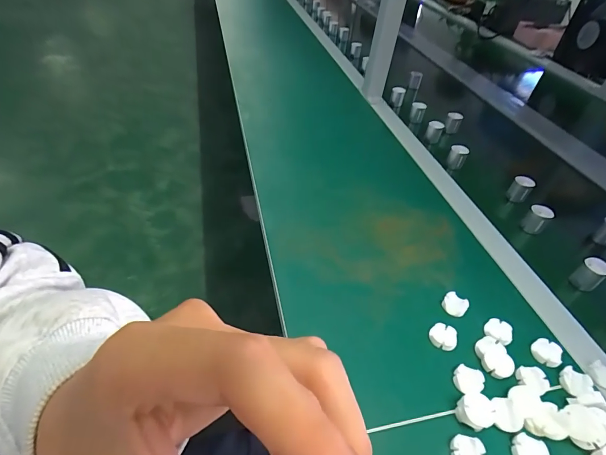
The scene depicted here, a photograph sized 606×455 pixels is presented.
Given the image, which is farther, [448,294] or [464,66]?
[464,66]

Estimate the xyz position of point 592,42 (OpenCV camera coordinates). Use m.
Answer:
(0.836, -0.534, 1.031)

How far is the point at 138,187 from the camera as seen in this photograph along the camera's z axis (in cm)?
158.7

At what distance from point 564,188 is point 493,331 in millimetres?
971

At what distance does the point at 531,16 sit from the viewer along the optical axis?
1.164 metres

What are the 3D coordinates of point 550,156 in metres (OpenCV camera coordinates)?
(0.744, -0.214, 1.074)

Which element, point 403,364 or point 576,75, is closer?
point 403,364

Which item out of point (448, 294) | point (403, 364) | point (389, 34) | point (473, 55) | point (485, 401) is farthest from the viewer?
point (473, 55)

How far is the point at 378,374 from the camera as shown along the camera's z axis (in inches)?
13.92

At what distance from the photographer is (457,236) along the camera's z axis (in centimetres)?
49.7

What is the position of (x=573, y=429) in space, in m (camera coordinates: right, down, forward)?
(0.235, 0.175, 0.310)

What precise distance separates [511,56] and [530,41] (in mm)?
74

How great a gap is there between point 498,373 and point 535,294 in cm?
13.3

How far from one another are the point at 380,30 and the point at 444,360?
67.1 centimetres

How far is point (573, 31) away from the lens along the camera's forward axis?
106.9cm

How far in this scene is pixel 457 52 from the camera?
1.582 metres

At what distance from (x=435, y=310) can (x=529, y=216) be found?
249 millimetres

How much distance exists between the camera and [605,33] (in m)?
0.990

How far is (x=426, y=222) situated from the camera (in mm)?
516

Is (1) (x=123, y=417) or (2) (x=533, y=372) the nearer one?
(1) (x=123, y=417)

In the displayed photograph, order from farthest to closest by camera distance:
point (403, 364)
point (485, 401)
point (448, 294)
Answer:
point (448, 294) → point (403, 364) → point (485, 401)

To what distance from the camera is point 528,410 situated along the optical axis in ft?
1.061

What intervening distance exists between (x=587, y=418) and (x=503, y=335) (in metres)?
0.094
